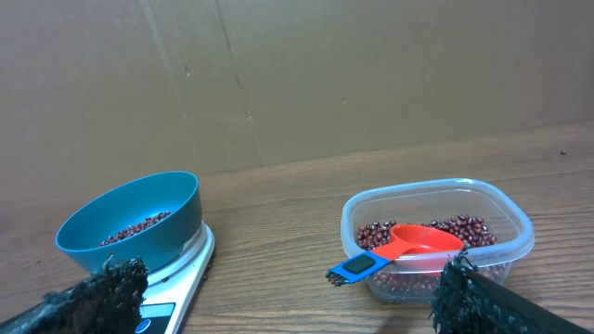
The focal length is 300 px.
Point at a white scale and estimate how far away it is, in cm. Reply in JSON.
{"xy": [174, 282], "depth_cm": 34.8}
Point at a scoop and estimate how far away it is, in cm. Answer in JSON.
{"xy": [418, 239], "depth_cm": 28.2}
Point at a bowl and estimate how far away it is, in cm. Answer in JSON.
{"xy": [163, 191], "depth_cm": 44.5}
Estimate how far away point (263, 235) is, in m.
0.435
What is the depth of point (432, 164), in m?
0.513
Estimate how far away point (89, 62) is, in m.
0.609
